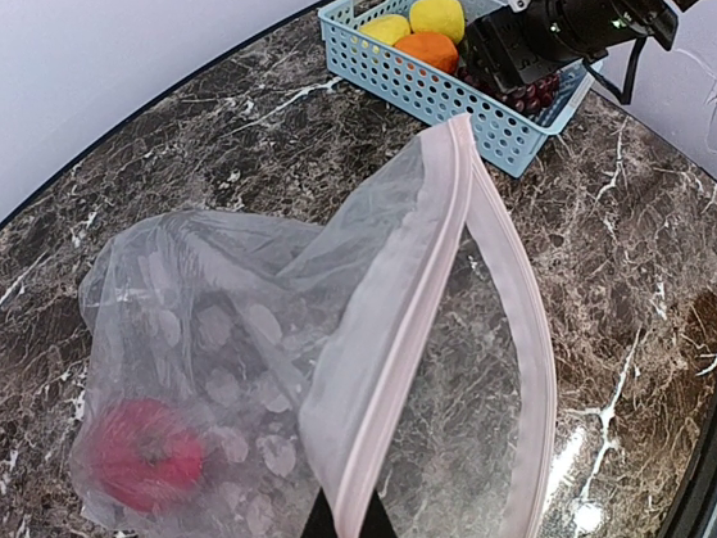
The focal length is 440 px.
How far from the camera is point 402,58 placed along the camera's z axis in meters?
0.41

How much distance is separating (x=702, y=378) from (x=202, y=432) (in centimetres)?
47.5

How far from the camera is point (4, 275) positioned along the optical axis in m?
0.35

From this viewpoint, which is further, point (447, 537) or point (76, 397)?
point (76, 397)

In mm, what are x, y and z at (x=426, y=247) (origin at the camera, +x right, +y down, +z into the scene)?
(17, -5, 107)

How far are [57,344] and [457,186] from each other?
1.238 feet

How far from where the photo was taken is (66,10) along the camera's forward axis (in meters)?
0.33

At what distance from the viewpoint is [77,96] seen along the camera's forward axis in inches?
15.87

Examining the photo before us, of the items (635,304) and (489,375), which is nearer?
(489,375)

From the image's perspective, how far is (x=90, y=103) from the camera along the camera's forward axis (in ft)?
1.39

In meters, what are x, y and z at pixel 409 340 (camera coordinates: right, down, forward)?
(0.011, 0.015, 0.093)

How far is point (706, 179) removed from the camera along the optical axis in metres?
0.48

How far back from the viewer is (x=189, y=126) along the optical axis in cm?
45.5

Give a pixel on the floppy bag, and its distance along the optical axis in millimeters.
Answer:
[195,294], 363 millimeters

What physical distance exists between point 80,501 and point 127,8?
49.6 cm

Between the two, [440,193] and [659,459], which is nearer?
[440,193]

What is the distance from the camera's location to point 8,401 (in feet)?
0.98

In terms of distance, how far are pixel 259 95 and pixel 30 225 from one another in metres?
0.30
